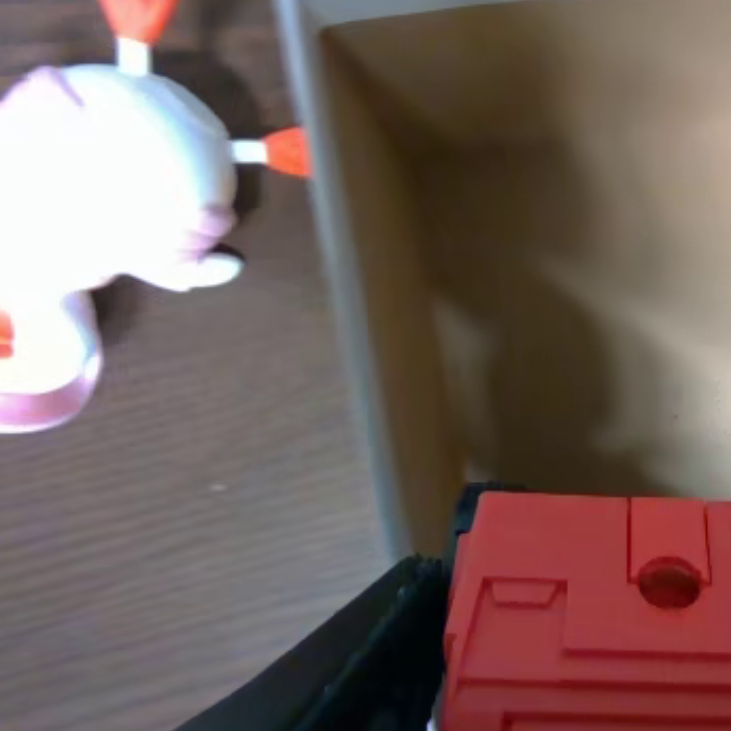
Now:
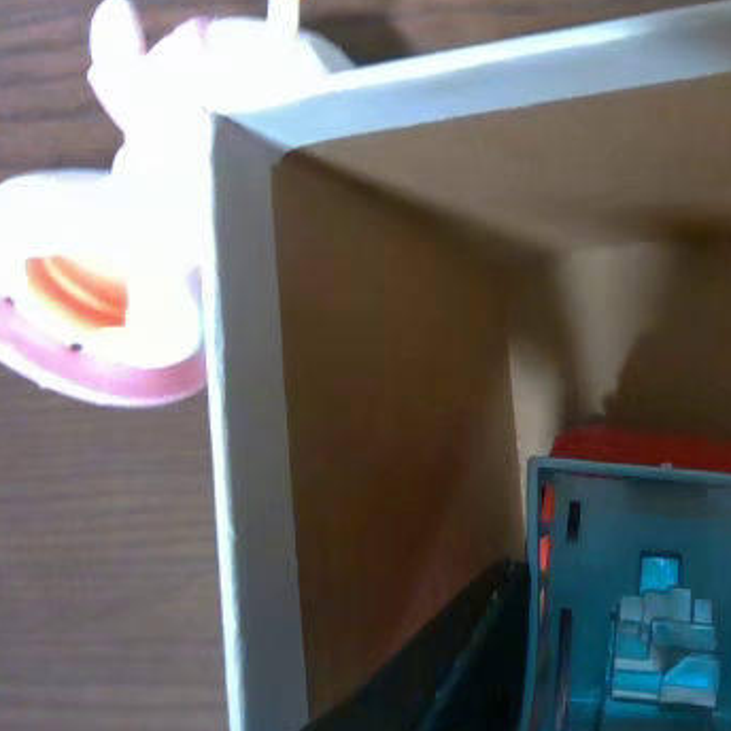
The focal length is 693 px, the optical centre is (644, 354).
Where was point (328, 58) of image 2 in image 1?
[185, 99]
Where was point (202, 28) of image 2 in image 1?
[57, 76]
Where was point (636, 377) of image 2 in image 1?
[491, 335]
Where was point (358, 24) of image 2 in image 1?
[183, 61]
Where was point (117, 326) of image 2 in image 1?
[6, 357]
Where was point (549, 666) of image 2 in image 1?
moved
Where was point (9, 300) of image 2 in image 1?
out of view
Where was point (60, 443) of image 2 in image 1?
out of view
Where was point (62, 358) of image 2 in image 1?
out of view
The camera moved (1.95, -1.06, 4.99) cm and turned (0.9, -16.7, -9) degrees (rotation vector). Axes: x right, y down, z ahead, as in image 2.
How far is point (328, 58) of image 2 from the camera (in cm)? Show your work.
In image 1: (185, 99)
Lens distortion: small
Without the rotation = (185, 99) rotated by (-0.9, 16.7, 9) degrees = (472, 96)
Shift in x = 472 - 328 = 144 px
Pixels from centre = 472 - 644 = -172 px
Depth = (focal length * move right - pixels from centre * move ahead) / shift = (693 * 1.95 - (-172) * 4.99) / 144 = (1351.35 - (-858.28)) / 144 = 2209.63 / 144 = 15.3 cm
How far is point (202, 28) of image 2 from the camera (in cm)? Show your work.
In image 1: (57, 76)
Lens distortion: too large to triangulate
Depth by eye: about 14.7 cm
